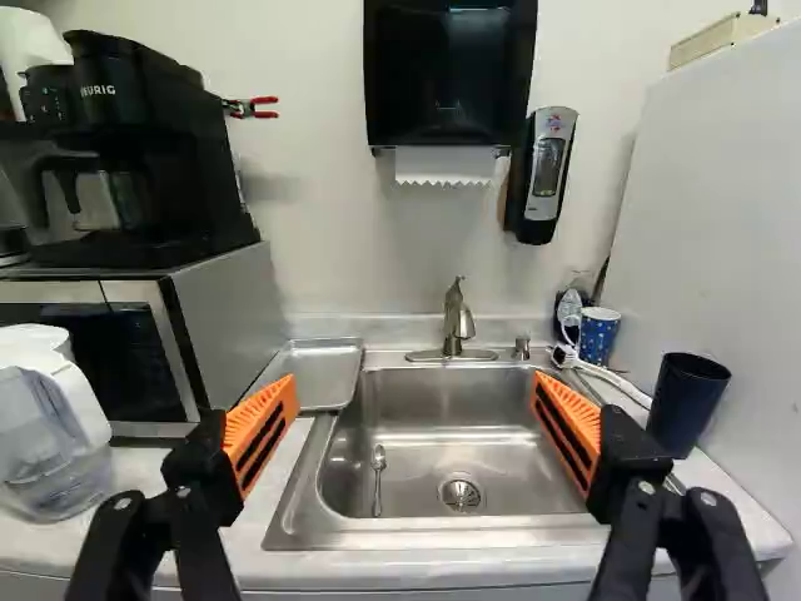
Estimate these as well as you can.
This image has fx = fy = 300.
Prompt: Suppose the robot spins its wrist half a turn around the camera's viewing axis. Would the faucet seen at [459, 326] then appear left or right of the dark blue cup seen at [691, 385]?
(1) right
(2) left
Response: (1)

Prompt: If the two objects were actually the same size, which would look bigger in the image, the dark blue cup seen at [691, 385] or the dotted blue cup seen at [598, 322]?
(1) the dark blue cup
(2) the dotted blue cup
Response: (1)

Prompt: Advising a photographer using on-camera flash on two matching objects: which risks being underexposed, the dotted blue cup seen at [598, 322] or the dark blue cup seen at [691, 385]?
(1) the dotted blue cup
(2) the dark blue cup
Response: (1)

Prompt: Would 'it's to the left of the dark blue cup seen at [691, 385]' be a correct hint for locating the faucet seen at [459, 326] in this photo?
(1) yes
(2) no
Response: (1)

